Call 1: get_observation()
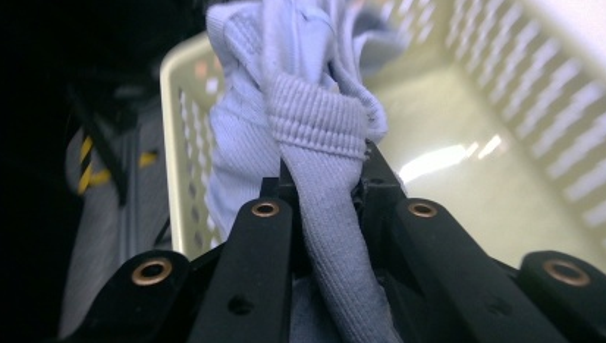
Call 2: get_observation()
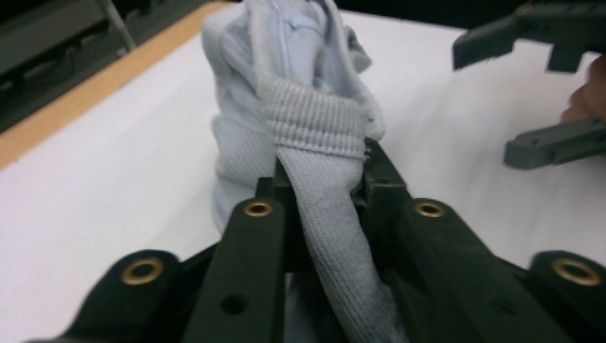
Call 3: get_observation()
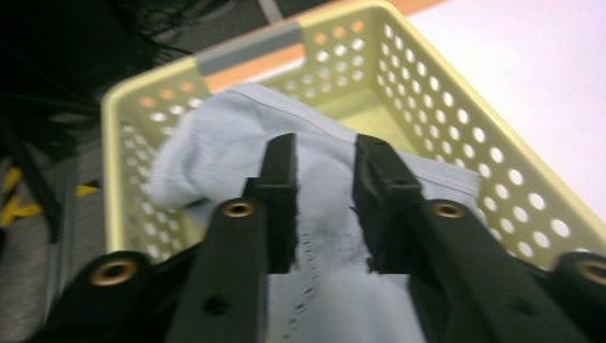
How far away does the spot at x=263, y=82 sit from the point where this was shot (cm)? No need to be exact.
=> about 26 cm
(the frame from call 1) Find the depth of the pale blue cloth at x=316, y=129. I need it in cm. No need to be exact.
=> about 9 cm
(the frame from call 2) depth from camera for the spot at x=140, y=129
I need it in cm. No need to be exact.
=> about 33 cm
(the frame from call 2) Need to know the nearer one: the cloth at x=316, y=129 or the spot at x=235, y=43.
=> the cloth at x=316, y=129
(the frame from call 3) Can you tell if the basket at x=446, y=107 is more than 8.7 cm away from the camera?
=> yes
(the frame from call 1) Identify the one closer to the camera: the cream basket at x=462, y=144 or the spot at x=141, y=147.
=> the cream basket at x=462, y=144
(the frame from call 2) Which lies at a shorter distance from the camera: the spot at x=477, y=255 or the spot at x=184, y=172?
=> the spot at x=477, y=255
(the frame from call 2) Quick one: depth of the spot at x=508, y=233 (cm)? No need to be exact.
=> about 22 cm
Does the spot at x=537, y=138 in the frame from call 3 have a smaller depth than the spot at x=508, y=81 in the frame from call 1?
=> no
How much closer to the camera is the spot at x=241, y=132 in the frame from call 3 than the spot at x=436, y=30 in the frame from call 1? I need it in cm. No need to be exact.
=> 3 cm
